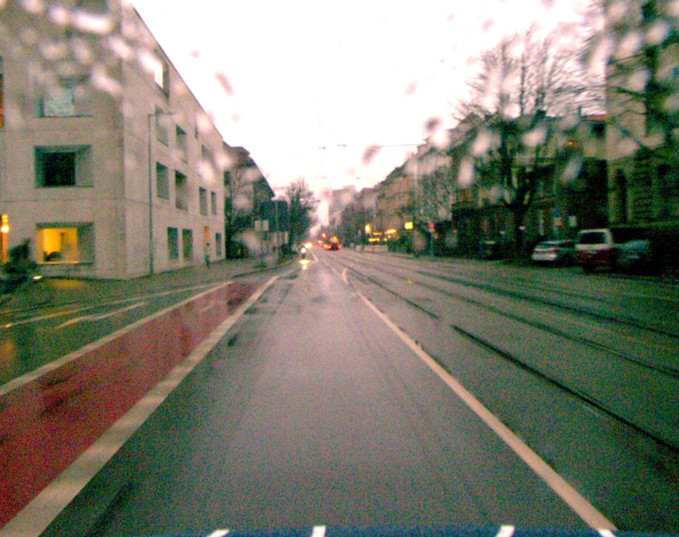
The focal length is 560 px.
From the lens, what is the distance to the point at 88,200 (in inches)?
1003

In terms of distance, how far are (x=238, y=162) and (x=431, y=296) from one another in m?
51.7

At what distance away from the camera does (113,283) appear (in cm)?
2451

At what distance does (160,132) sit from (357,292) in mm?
19892

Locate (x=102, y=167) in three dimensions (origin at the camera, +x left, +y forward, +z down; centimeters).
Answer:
(1112, 2543, -469)

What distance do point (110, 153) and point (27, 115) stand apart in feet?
13.8

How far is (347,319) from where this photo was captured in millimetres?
12606

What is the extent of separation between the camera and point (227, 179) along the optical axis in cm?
5508

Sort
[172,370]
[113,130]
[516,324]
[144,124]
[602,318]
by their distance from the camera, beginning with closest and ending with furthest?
[172,370], [516,324], [602,318], [113,130], [144,124]

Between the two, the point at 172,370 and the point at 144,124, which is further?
the point at 144,124

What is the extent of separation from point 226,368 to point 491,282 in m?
17.4

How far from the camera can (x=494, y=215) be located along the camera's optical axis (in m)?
58.1

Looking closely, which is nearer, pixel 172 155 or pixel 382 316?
pixel 382 316

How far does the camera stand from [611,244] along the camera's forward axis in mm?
25535

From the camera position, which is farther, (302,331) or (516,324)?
(516,324)

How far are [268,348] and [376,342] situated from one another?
6.34 feet

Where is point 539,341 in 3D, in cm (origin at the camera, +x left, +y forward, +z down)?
(-340, 972, 124)

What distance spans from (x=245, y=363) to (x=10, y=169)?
910 inches

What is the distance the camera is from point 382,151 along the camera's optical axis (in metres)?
24.2

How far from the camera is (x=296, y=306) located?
14.5 metres

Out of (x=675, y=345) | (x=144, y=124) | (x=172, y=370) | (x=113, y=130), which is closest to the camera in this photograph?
(x=172, y=370)

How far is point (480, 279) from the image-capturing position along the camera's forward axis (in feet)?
79.7

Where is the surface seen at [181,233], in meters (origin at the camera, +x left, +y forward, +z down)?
(10.50, 36.30, -2.30)
